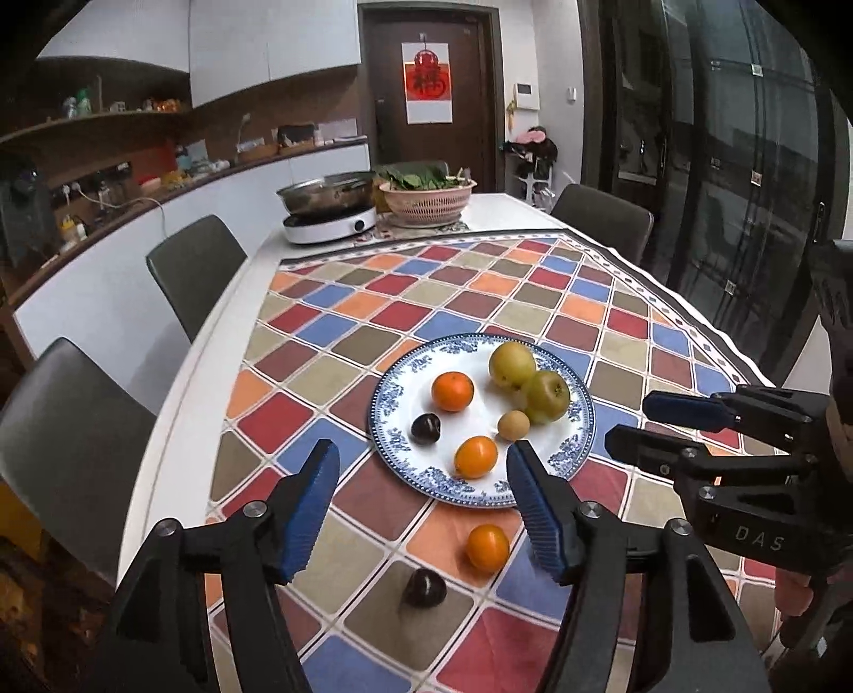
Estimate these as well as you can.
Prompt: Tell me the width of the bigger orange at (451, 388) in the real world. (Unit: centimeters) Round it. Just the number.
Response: 4

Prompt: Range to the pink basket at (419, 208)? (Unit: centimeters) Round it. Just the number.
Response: 71

